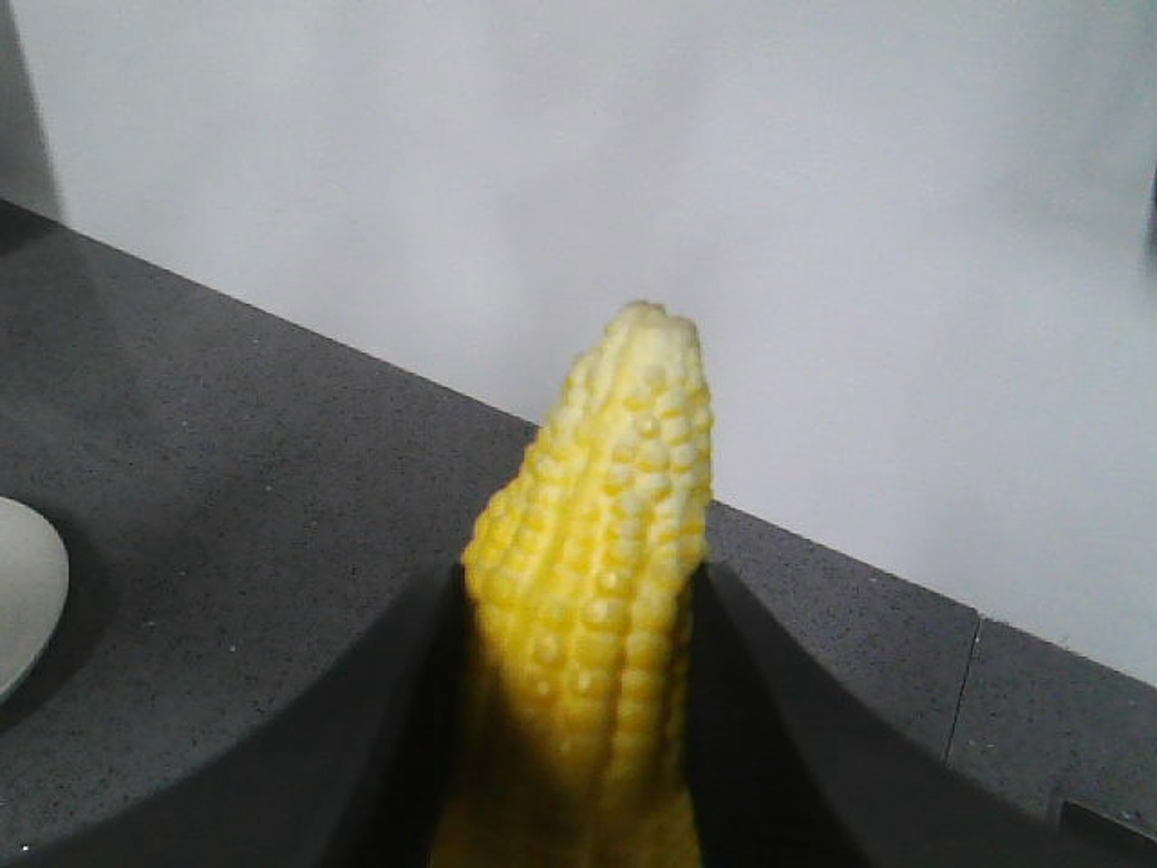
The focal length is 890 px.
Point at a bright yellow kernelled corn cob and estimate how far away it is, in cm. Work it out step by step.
Location: (584, 552)
Opposite edges: (466, 582), (688, 589)
Size in pixels = sqrt((688 - 466)**2 + (589 - 582)**2) = 222 px
True size ~ 2.7 cm
Depth = focal length * true size / size in pixels = 890 * 2.7 / 222 = 10.8 cm
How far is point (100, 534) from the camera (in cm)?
54.5
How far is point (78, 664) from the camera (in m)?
0.476
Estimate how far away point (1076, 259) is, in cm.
38.5
